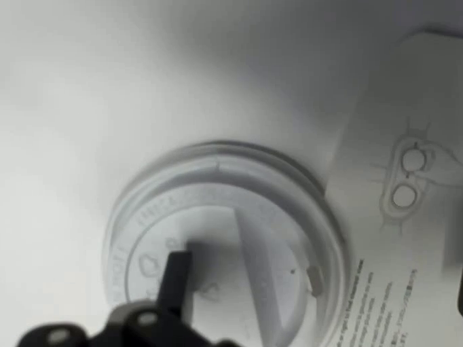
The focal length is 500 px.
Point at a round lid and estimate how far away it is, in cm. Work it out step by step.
Position in the image: (225, 204)
Edges: (118, 199), (344, 289)
Size in pixels = √((344 − 118)² + (289 − 199)²) = 243 px
Physical size ≈ 9.1 cm
Distance from the camera = focal length × physical size / size in pixels = 500 × 9.1 / 243 = 18.7 cm
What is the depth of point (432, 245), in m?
0.182
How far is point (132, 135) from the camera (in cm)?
18.1
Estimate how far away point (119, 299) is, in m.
0.197
